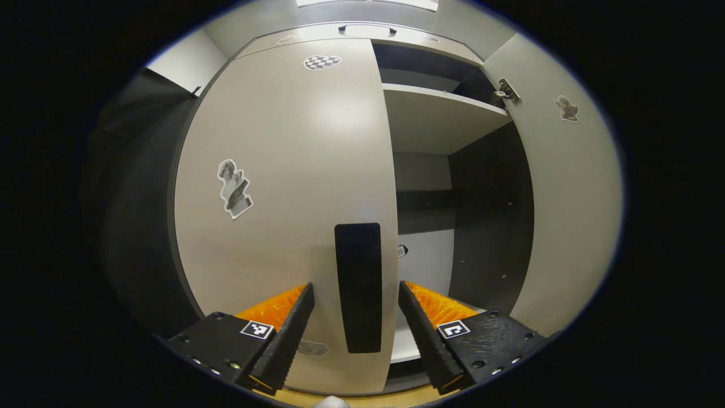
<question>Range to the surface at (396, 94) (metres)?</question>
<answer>~0.191 m.</answer>
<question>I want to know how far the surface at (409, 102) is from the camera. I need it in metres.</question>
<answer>~0.207 m.</answer>
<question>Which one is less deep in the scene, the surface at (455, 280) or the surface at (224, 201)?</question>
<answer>The surface at (224, 201).</answer>
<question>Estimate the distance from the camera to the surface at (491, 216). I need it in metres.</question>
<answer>~0.288 m.</answer>
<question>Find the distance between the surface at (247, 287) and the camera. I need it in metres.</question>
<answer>~0.140 m.</answer>
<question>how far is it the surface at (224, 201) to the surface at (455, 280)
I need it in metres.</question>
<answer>~0.526 m.</answer>
